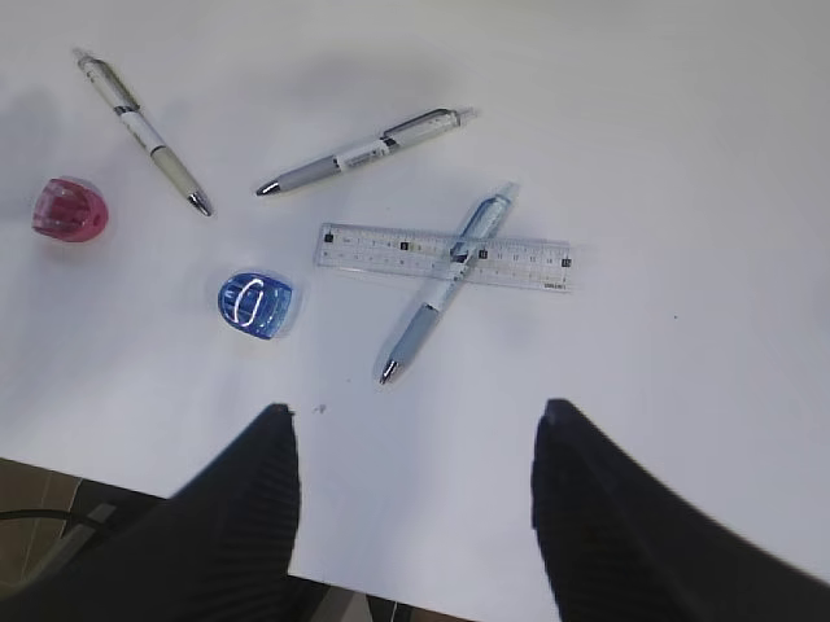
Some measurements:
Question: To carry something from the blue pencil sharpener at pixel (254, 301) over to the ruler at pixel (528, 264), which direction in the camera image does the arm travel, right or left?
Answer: Right.

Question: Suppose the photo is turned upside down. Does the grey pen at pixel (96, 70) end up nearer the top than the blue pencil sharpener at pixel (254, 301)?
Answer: No.

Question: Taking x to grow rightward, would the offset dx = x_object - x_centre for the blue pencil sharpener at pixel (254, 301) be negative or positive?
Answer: Negative.

